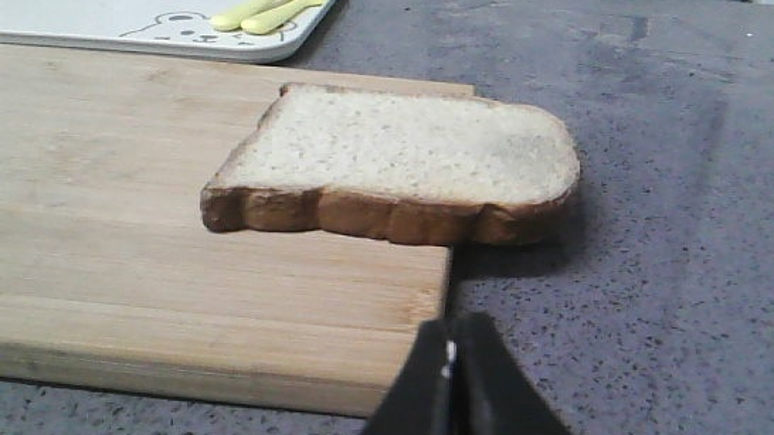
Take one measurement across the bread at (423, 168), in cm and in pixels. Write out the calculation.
Physical size: about 13.6 cm
Opposite edges: (228, 155), (579, 179)
Size in the image = sqrt((579 - 228)^2 + (179 - 155)^2) = 352 px
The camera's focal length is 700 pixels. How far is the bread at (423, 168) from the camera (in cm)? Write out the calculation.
Distance from the camera = focal length * physical size / size in the image = 700 * 13.6 / 352 = 27.0 cm
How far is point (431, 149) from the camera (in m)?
0.286
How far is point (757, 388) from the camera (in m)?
0.220
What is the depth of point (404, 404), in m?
0.085
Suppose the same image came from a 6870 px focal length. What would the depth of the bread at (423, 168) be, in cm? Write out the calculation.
Distance from the camera = focal length * physical size / size in the image = 6870 * 13.6 / 352 = 265.4 cm
